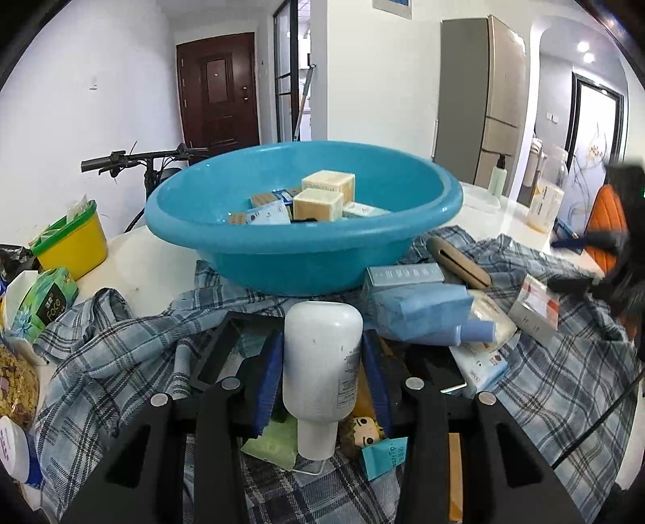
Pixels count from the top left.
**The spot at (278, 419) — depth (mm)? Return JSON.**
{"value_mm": 129}

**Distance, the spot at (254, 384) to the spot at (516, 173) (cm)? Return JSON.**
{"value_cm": 248.1}

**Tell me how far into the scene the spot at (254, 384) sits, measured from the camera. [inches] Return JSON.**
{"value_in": 3.0}

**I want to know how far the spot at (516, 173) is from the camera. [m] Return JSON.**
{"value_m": 1.567}

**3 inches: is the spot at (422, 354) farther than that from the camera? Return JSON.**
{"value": true}

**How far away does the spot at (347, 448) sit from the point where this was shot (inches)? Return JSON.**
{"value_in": 4.7}

